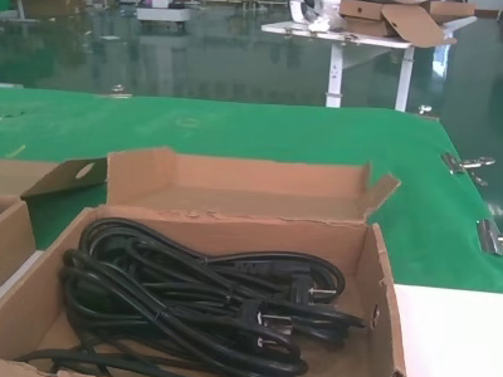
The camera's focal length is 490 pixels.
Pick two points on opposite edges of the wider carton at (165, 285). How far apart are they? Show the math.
Physical size ≈ 24.9 cm
Edges: (27, 272), (396, 309)
Apparent size = √((396 − 27)² + (309 − 272)²) = 371 px
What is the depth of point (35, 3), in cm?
515.4
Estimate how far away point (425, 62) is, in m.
4.194
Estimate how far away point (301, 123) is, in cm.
81.8
